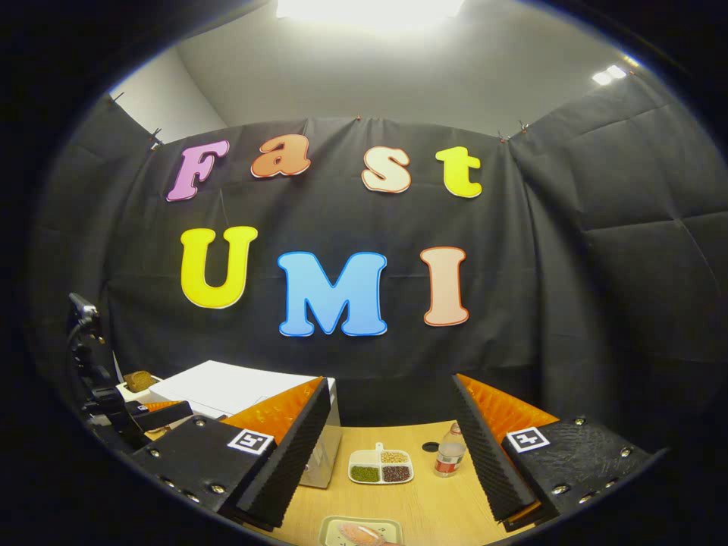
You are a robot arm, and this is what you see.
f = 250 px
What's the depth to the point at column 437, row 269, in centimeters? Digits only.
75.2
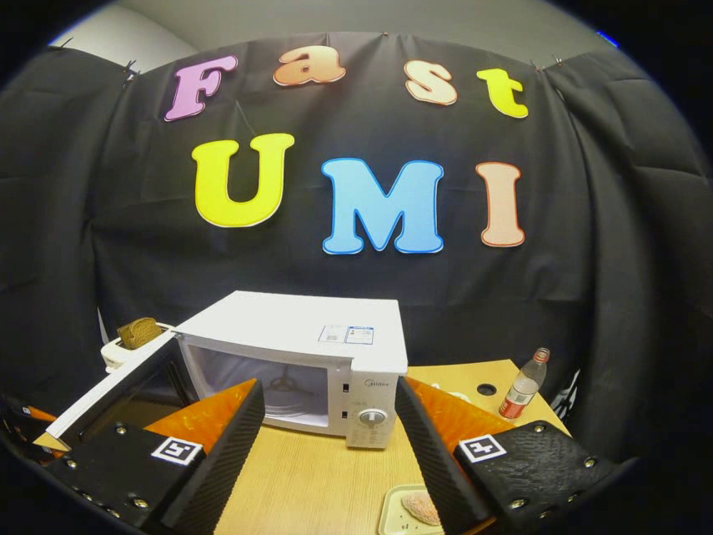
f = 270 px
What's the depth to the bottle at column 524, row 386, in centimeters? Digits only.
38.4
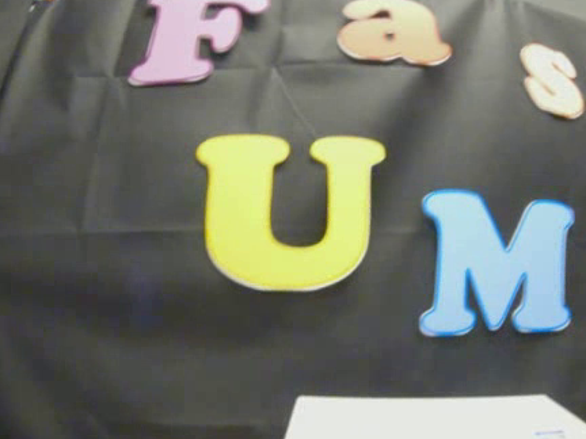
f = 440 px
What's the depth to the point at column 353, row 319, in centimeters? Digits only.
76.7
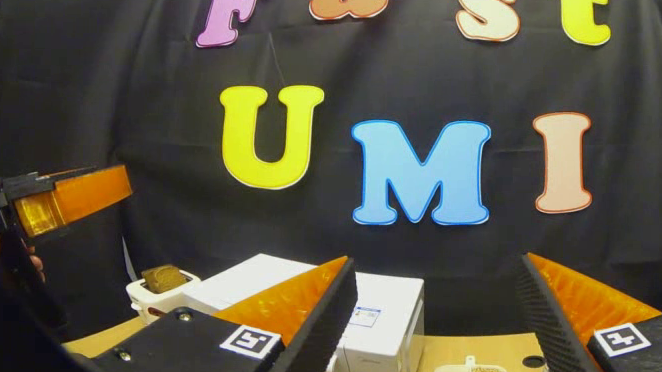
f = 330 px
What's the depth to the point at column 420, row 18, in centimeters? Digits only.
68.0
